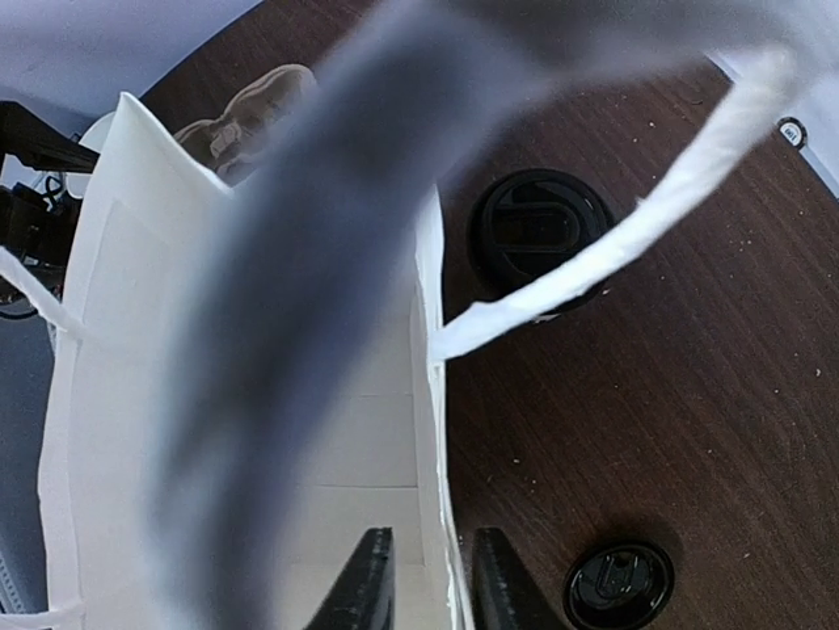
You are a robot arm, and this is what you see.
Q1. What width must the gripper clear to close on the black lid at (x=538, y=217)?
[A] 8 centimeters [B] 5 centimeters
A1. [A] 8 centimeters

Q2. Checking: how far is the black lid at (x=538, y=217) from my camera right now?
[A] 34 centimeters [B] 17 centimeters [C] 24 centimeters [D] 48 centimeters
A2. [C] 24 centimeters

